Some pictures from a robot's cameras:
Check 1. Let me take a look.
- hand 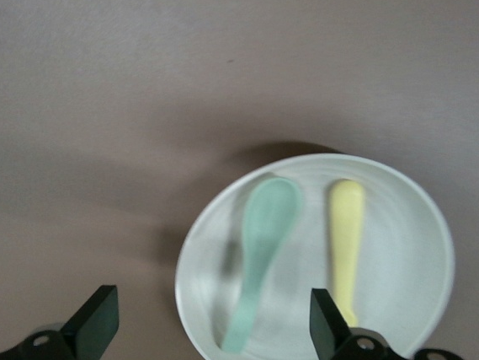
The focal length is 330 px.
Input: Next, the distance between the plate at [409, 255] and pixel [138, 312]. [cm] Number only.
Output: 22.1
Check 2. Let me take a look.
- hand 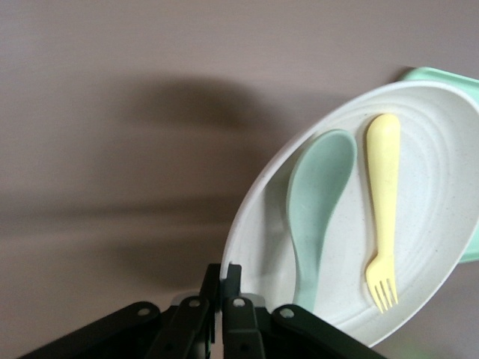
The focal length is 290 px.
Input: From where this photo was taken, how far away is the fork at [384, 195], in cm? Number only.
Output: 18.9
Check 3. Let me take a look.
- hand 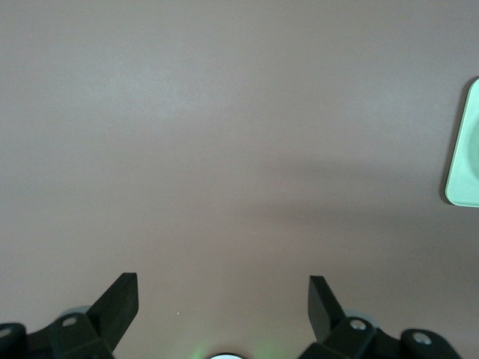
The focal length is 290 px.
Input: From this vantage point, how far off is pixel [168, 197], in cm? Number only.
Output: 62.5
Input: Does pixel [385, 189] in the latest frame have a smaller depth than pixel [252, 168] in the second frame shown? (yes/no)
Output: no
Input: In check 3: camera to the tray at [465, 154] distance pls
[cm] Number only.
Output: 59.3
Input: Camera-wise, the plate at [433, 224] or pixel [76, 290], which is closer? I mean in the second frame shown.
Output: plate at [433, 224]
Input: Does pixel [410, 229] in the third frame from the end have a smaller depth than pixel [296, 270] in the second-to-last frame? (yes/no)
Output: no
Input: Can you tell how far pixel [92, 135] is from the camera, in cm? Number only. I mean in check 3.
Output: 60.1
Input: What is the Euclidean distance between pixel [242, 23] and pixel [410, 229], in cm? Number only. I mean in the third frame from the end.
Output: 19.4
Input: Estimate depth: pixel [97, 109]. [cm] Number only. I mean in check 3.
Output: 59.1
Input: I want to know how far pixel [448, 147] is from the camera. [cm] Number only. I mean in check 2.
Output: 19.1
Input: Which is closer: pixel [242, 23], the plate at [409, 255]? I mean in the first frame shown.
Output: pixel [242, 23]
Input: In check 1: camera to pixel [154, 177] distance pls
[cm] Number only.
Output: 23.3
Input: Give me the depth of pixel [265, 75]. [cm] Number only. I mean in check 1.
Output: 22.0
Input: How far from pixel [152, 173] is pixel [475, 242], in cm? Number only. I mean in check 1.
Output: 26.4
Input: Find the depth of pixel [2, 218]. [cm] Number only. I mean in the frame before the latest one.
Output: 21.0
